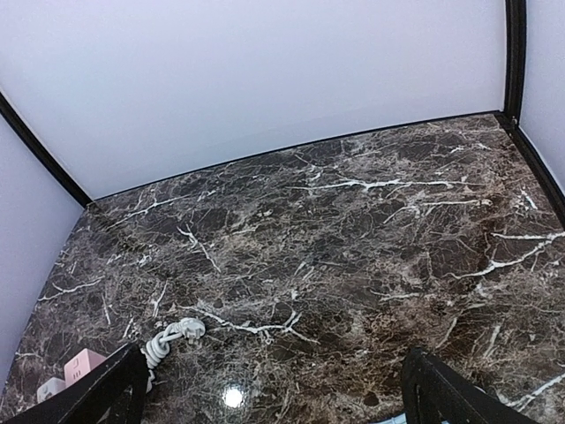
Tell me the distance from the viewpoint to pixel x=70, y=188.
81.7 cm.

How much is the distance from pixel x=85, y=39 to pixel x=365, y=307?
70.9 cm.

Depth reading at pixel x=18, y=313?
58.6 cm.

How far is pixel x=272, y=268 located from pixel x=205, y=291?
11.2 cm.

